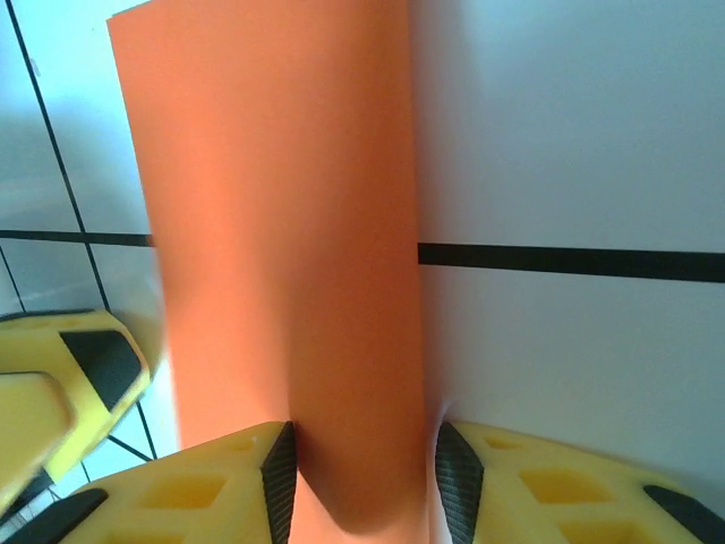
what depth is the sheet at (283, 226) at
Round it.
3 in
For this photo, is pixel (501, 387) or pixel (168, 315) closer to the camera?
pixel (501, 387)
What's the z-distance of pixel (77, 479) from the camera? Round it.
11 in
